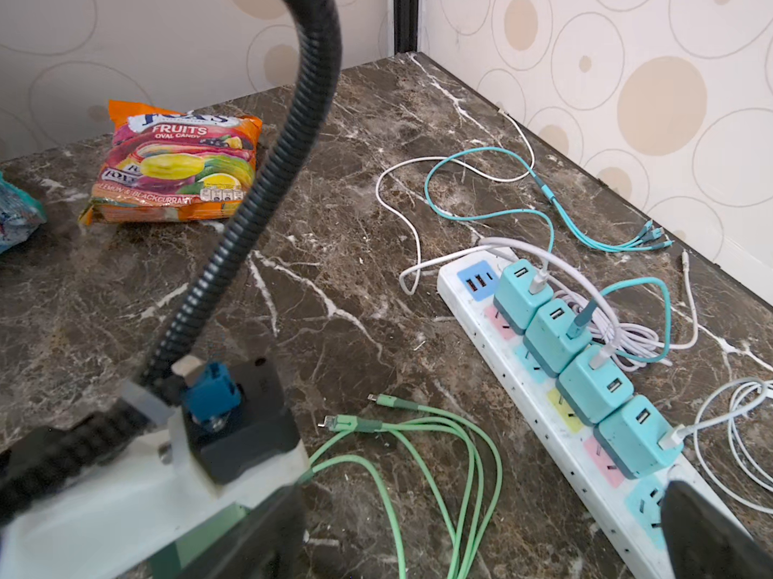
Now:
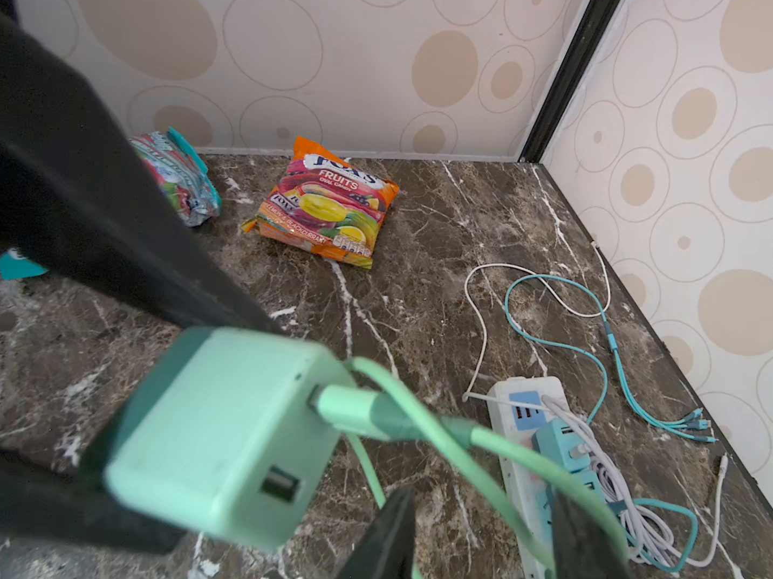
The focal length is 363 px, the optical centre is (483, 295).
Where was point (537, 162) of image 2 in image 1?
[414, 50]
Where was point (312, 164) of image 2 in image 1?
[141, 125]
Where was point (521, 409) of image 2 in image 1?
[473, 281]
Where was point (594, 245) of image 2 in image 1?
[501, 112]
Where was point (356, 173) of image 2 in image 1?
[200, 118]
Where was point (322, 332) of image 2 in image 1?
[231, 296]
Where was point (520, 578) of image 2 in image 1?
[528, 431]
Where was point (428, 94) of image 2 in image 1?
[253, 3]
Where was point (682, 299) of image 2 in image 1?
[602, 125]
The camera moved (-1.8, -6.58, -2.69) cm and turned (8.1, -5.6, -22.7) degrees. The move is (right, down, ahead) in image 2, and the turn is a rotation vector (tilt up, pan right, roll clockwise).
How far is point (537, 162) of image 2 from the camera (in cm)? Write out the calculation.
In image 1: (414, 50)
Lens distortion: small, but non-square pixels can throw off triangulation
Estimated depth ≈ 72.9 cm
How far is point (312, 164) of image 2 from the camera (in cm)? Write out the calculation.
In image 1: (141, 125)
Lens distortion: small, but non-square pixels can throw off triangulation
Estimated depth ≈ 43.6 cm
